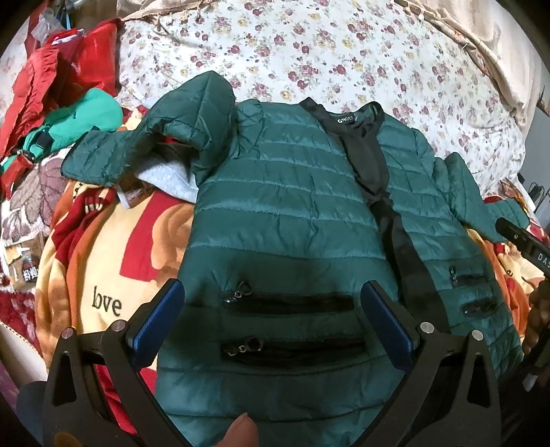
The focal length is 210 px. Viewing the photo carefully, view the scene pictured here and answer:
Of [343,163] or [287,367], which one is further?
[343,163]

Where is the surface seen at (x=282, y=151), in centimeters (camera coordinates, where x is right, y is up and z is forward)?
(1.5, 10.9, 30.0)

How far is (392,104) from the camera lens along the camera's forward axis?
39.4 centimetres

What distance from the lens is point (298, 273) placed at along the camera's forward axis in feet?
0.599

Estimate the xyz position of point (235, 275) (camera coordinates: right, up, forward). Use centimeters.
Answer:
(-3.0, -4.1, 16.8)

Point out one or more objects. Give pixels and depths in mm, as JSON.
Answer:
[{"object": "patterned blanket", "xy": [102, 275], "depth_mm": 182}]

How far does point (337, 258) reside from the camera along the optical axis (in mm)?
197

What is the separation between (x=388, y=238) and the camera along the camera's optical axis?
21.7 cm

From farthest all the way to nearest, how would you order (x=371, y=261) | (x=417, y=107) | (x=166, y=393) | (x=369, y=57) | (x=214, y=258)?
1. (x=417, y=107)
2. (x=369, y=57)
3. (x=371, y=261)
4. (x=214, y=258)
5. (x=166, y=393)

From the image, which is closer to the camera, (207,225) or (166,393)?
(166,393)

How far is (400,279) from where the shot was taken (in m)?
0.180

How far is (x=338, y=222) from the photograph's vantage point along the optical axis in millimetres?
230

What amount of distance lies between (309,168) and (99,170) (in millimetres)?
309

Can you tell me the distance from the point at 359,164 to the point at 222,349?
320mm

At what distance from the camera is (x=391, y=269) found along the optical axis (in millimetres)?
189

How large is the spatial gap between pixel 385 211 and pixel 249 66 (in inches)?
17.24

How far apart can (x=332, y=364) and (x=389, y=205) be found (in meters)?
0.234

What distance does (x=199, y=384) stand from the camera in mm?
114
